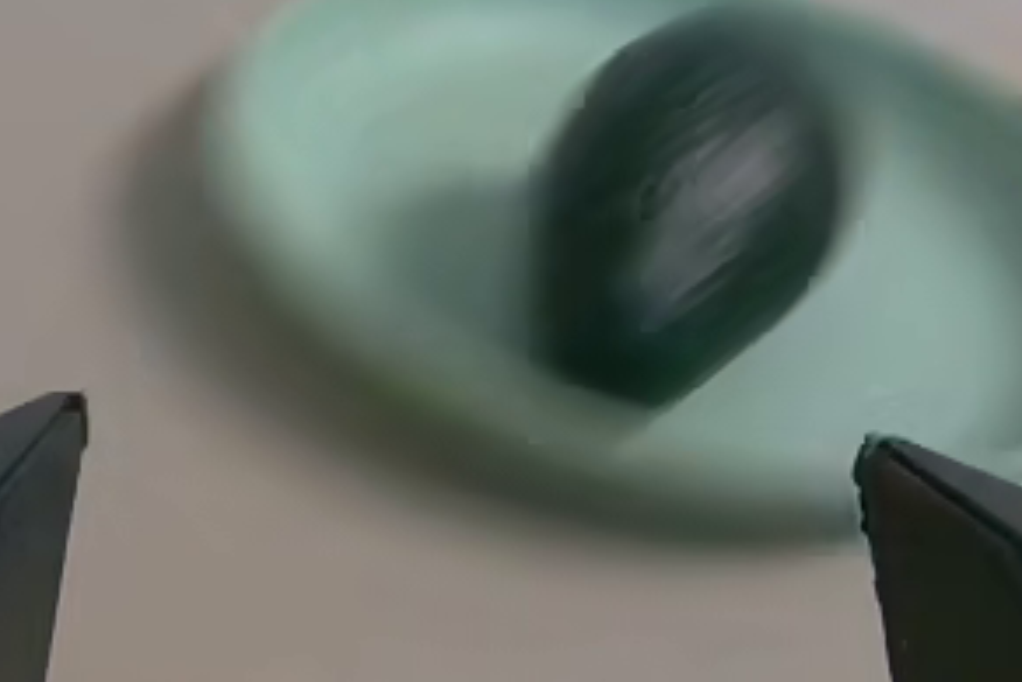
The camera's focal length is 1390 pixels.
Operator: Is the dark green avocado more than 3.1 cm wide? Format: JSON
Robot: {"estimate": true}
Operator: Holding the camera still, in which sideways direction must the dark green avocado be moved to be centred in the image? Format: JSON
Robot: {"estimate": "left"}
